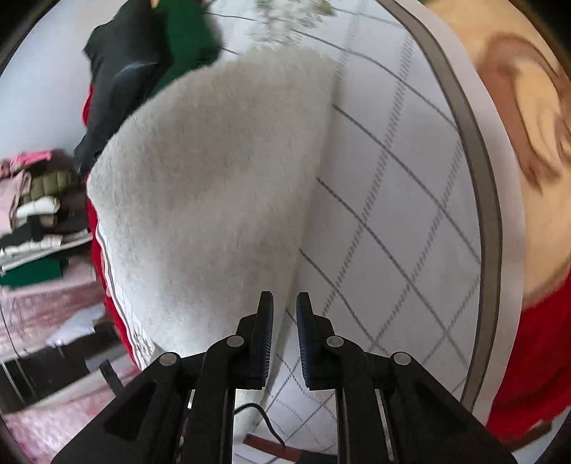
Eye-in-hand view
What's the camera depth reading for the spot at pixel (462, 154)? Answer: approximately 116 mm
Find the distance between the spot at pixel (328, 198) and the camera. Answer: approximately 188 mm
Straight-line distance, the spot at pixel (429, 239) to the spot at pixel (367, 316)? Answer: approximately 92 mm
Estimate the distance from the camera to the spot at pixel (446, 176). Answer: approximately 128 mm
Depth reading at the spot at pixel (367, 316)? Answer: approximately 190 mm
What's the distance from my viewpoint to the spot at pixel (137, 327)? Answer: approximately 516 mm
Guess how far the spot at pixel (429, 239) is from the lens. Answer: approximately 148 mm
